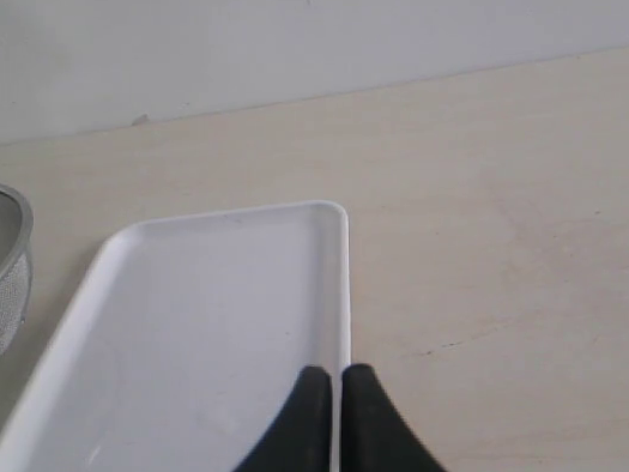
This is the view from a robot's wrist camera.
Should you shift left or right to be lined up with the white tray located at <188, 348>?
Left.
What is the forward (approach-axis) distance from the jaw tips to the white tray located at <188, 348>?
About 241 millimeters.
